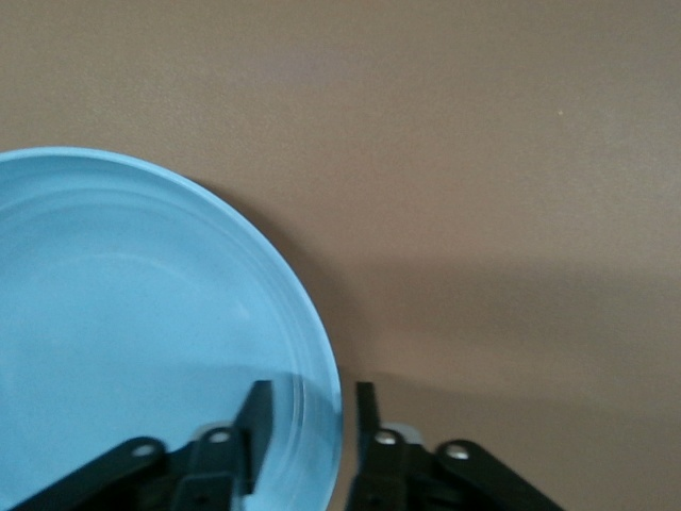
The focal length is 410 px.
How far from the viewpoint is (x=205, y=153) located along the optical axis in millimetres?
165

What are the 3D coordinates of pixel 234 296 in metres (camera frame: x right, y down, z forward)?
(-0.043, 0.016, 0.164)

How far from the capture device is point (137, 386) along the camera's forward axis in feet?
0.566

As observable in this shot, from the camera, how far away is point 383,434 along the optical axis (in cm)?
11.8

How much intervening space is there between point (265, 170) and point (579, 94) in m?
0.125

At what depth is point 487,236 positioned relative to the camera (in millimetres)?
164

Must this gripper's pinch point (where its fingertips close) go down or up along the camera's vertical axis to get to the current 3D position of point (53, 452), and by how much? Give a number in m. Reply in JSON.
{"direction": "down", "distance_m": 0.025}

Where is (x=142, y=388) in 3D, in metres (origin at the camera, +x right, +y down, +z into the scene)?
(-0.085, 0.055, 0.172)

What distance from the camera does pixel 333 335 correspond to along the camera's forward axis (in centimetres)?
17.2

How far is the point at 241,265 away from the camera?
160mm

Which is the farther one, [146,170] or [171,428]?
[171,428]

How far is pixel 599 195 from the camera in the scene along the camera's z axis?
16.0cm

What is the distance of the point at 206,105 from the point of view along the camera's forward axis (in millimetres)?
163

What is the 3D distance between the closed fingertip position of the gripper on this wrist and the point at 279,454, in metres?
0.026

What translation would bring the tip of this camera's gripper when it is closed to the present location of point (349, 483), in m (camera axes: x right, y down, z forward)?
(0.014, 0.039, 0.014)

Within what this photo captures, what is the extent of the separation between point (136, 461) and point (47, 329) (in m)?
0.100

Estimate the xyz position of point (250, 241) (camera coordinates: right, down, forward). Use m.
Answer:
(-0.034, -0.006, 0.151)

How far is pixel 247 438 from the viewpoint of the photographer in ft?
0.423

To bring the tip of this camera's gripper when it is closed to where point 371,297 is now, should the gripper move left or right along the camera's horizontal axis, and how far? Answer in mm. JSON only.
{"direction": "right", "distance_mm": 23}

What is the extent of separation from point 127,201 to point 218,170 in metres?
0.037

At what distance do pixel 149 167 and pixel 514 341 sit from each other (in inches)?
6.14

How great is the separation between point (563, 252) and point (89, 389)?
205mm

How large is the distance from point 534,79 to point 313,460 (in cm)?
17.1
